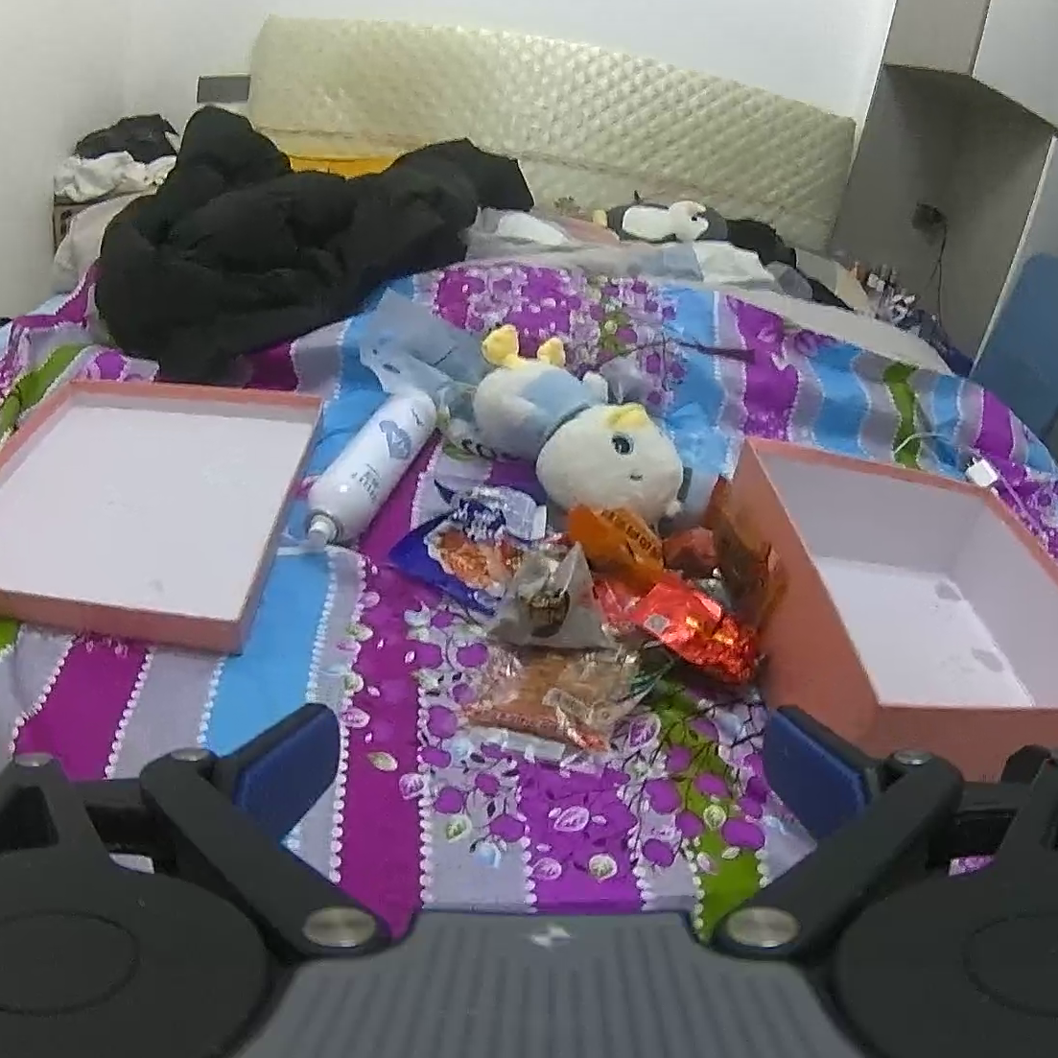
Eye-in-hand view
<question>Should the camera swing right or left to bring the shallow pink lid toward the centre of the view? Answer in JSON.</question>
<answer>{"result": "left"}</answer>
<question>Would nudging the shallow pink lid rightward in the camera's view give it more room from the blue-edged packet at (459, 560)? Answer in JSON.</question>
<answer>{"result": "no"}</answer>
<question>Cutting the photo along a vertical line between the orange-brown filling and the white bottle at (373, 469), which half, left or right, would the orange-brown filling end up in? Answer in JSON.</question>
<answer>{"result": "right"}</answer>
